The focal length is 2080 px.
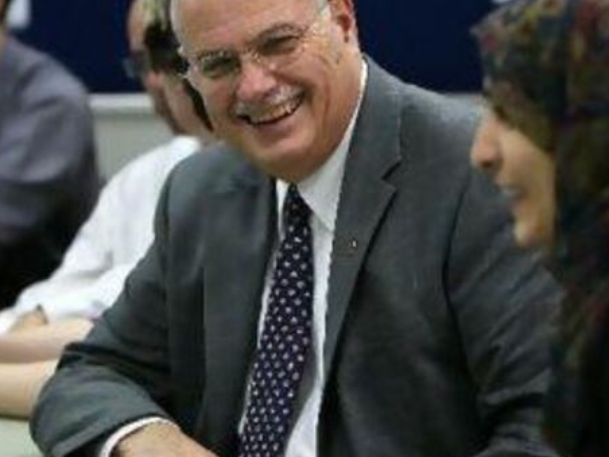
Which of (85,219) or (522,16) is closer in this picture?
(522,16)

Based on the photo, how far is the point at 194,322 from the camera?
2520 mm

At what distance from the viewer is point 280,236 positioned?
2.45 m

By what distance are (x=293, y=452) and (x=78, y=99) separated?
266 cm

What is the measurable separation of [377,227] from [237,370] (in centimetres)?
26

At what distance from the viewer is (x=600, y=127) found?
159 cm

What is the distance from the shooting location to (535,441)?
219 cm

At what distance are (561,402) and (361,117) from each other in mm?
772

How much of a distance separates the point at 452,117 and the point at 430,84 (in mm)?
3248

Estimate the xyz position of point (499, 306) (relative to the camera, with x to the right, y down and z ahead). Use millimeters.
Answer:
(211, 85, 2252)

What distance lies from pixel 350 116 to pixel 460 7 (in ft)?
10.8

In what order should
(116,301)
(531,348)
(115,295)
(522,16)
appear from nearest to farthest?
(522,16) → (531,348) → (116,301) → (115,295)

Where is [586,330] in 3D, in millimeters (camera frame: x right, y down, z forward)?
(223, 81, 1635)

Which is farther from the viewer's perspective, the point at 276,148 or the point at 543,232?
the point at 276,148

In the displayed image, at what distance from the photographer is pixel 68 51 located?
17.9 feet

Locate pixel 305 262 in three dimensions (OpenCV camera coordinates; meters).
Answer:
(0.00, 0.04, 2.42)

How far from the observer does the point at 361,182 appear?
236 cm

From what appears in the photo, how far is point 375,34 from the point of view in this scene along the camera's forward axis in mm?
5615

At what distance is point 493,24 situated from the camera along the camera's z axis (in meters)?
1.70

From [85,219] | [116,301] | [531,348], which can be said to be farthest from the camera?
[85,219]

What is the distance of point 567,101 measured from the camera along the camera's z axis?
162cm

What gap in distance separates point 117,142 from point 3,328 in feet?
6.79

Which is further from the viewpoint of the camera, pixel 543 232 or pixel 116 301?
pixel 116 301
